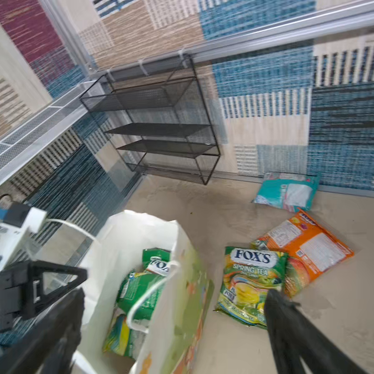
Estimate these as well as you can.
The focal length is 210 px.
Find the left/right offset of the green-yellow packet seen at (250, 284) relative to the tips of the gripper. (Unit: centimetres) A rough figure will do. From here, 16 cm to the right.
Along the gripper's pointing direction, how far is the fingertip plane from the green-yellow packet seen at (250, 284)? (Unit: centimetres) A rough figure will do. 25 cm ahead.
